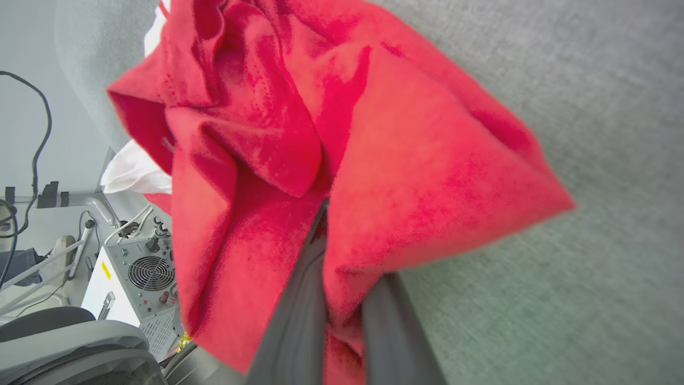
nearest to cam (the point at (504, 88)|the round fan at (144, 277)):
the point at (504, 88)
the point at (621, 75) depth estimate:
7.3 centimeters
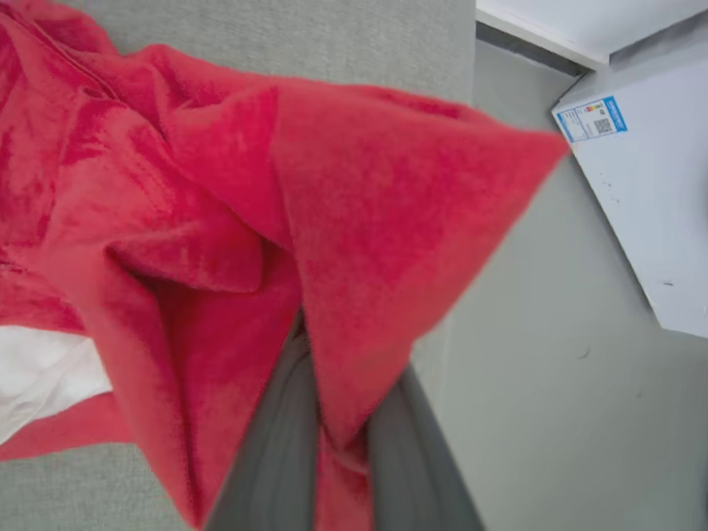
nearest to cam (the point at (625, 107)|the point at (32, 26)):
the point at (32, 26)
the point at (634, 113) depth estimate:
57.3 centimeters
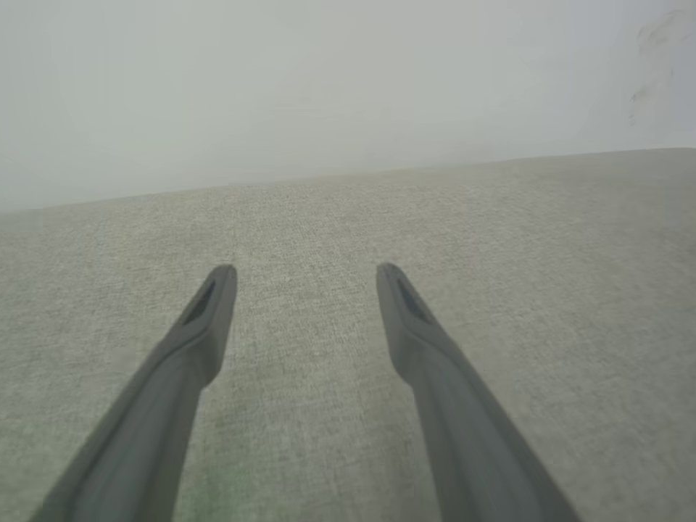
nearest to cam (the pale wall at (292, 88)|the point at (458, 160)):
the pale wall at (292, 88)
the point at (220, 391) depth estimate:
13.4 centimeters
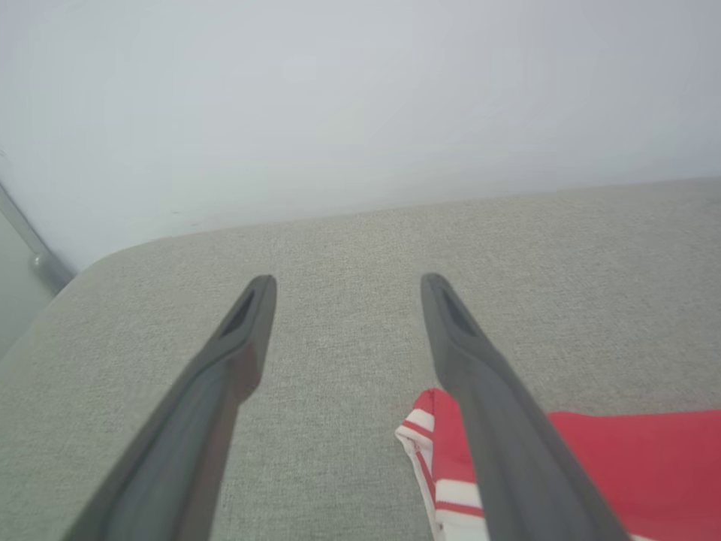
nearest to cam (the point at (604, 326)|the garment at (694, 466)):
the garment at (694, 466)
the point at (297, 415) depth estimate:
23.6 centimeters
